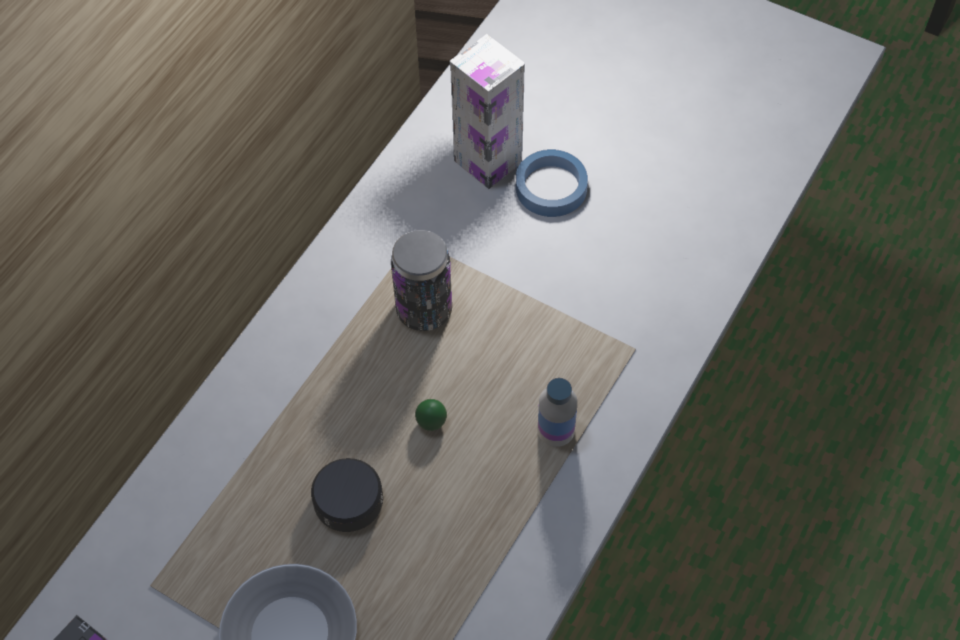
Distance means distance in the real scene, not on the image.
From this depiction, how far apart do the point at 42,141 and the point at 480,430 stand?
2.187 ft

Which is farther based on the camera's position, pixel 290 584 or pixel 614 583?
pixel 614 583

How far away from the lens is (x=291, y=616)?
1.649 meters

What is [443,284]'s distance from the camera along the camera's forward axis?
5.833 feet

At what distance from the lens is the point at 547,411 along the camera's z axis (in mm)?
1702

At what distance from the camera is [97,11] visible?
1.794 meters

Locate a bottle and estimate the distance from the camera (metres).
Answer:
(557, 413), 1.698 metres

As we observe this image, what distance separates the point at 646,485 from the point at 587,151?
885 mm

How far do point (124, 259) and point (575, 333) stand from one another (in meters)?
0.712

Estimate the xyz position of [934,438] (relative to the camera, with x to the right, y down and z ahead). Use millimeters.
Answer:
(872, 227, 2731)

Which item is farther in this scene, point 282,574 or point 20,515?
point 20,515

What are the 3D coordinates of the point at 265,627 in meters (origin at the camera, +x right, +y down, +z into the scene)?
(-0.247, 0.355, 1.642)

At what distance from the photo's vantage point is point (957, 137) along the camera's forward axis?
3115 mm

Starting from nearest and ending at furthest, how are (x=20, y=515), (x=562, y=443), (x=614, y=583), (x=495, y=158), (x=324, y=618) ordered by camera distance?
(x=324, y=618), (x=562, y=443), (x=495, y=158), (x=20, y=515), (x=614, y=583)

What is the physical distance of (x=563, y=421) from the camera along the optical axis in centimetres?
170.9

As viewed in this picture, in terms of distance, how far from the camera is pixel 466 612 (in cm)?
165.3

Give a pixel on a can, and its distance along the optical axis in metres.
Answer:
(347, 495), 1.694 metres

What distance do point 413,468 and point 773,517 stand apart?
1.111 m

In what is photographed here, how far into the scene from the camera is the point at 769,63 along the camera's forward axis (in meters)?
2.093
